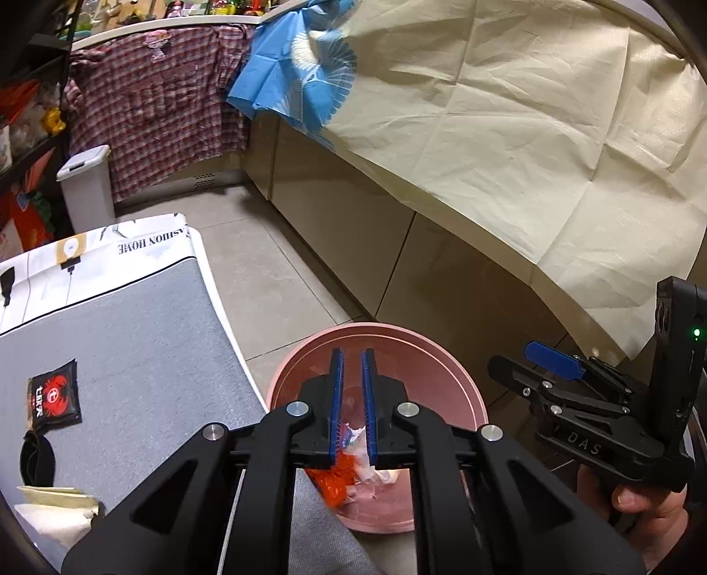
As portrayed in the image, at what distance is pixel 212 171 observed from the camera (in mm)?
1042

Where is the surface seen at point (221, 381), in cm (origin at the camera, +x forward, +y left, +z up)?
(19.7, 11.0, -7.7)

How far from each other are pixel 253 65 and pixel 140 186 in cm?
67.2

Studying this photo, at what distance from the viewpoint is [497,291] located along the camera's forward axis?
1.089 feet

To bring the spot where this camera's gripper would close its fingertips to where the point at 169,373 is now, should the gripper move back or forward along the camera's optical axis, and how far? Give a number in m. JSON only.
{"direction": "forward", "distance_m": 0.060}

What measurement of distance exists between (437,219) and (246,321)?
52.1cm

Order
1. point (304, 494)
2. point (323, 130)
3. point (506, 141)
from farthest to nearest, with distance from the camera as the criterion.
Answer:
point (323, 130) > point (506, 141) > point (304, 494)

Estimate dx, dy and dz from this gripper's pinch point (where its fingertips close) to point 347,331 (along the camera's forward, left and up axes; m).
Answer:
(0.204, 0.007, -0.019)

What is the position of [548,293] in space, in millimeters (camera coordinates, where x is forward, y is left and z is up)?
(205, -179, -5)

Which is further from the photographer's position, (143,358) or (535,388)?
(143,358)

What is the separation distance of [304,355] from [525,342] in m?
0.289

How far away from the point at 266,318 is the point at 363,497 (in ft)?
1.553

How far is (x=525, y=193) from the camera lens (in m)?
0.217

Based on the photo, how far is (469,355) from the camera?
0.402 metres

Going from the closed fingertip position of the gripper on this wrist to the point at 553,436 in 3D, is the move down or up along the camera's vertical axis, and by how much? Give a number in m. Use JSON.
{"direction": "down", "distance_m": 0.040}

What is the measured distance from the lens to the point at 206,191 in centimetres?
107.3

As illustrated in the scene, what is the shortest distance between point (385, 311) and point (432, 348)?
0.742ft

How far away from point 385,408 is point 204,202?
1204mm

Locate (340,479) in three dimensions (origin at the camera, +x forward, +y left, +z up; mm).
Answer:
(314, 20, -268)

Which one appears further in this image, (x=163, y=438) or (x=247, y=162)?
(x=247, y=162)

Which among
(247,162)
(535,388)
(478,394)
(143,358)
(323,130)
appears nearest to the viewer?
(535,388)

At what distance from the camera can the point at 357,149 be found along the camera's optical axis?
1.274 ft

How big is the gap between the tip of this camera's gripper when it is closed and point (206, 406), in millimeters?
140

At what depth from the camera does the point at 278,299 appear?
72.0 cm

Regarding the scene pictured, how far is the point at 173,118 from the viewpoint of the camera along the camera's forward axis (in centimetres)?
73.0

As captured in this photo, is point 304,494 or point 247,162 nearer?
point 304,494

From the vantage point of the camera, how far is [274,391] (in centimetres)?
24.9
